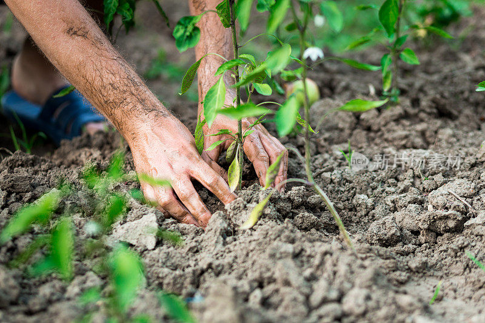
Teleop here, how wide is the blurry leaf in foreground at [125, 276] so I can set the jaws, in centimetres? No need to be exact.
4 cm
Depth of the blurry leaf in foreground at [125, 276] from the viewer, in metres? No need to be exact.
0.66 m
